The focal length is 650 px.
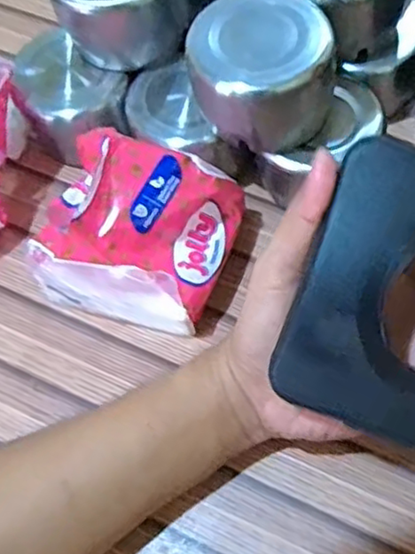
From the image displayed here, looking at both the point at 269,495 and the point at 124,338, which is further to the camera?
the point at 124,338

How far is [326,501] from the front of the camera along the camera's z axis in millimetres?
335

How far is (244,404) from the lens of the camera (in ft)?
1.066

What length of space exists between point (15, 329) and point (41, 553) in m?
0.154

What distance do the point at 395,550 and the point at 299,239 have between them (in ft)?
0.559

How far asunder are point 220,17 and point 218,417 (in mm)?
219

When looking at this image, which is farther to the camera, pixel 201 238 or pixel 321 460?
pixel 201 238

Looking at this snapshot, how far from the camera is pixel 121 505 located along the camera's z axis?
317 mm

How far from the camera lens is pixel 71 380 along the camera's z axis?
0.400 meters

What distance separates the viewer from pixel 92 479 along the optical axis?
1.031 feet

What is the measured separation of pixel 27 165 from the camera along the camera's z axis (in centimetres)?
48.6

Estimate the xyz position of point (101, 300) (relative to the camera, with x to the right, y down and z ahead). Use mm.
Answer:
(-61, 15, 394)

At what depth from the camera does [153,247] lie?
1.267ft

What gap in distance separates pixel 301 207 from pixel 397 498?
6.53 inches

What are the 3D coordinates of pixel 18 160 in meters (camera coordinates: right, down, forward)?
(-0.129, -0.078, 0.484)

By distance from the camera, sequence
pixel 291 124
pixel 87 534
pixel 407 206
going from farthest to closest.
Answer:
pixel 291 124, pixel 87 534, pixel 407 206

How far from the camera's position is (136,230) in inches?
15.03

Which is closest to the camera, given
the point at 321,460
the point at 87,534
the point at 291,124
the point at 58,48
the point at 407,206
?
the point at 407,206

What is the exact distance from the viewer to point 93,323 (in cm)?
41.1

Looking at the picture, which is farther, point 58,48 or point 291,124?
point 58,48

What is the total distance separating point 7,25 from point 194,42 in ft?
0.877

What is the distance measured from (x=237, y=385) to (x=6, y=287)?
18.9cm

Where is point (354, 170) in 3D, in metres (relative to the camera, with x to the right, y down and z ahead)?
(0.065, -0.047, 0.286)
